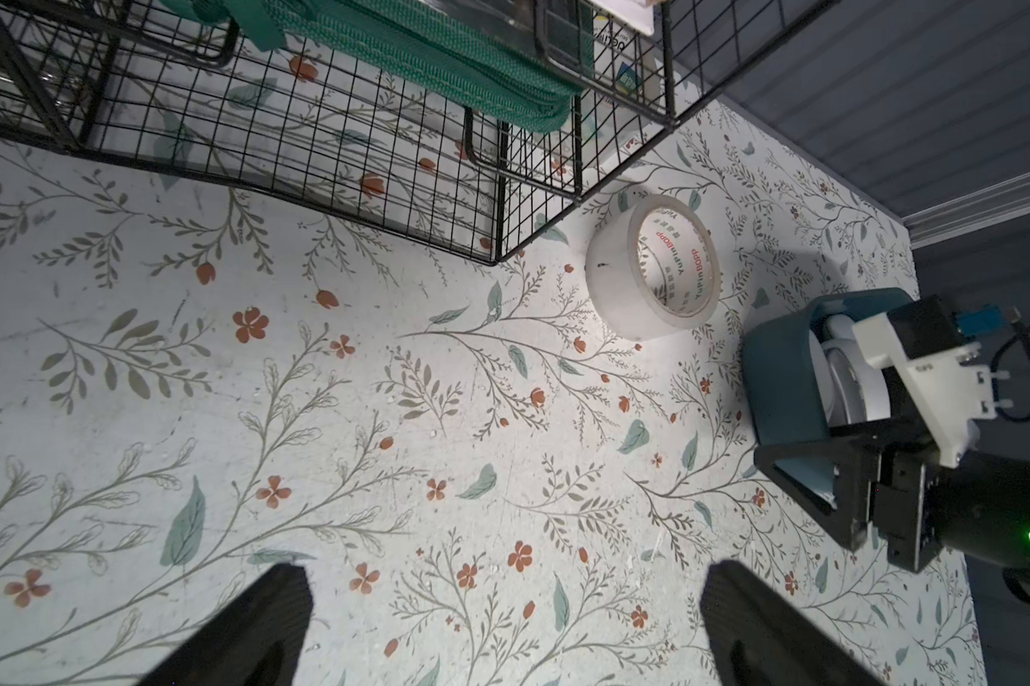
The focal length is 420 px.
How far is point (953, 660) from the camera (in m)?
0.467
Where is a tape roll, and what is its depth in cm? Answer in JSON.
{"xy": [666, 239], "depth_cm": 34.5}
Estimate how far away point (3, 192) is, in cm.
18.0
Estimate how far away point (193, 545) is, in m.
0.188
